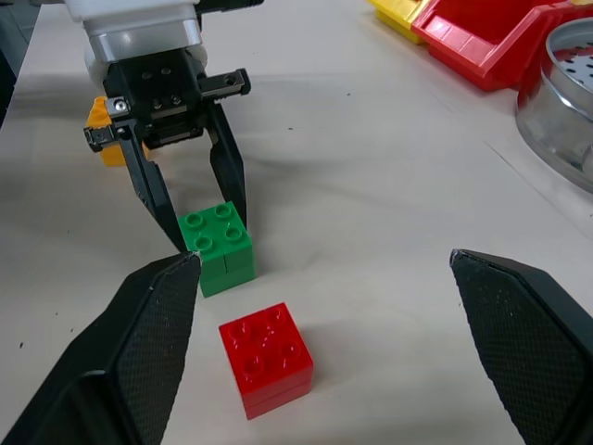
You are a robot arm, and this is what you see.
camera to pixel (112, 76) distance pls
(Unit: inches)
7.1 inches
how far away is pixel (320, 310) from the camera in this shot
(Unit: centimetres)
19.6 centimetres
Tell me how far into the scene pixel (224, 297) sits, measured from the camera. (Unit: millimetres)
199 millimetres
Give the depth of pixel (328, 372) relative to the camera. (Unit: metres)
0.173 metres
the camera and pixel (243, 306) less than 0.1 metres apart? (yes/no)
No
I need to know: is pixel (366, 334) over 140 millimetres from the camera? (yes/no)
Yes
